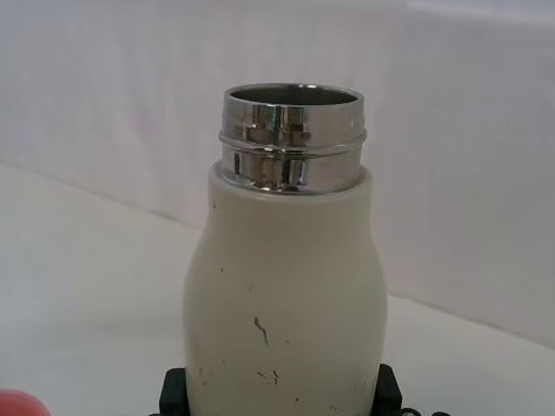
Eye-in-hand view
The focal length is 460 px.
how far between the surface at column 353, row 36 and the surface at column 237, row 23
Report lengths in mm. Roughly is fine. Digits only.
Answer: 122
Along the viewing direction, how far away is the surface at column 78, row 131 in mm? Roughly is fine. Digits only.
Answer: 625
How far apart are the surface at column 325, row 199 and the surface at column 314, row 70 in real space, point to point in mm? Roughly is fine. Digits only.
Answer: 364
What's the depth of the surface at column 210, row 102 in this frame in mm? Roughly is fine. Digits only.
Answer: 517
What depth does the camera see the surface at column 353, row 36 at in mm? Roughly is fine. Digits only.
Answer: 430
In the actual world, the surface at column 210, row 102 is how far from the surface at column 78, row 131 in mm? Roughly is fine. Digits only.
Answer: 226
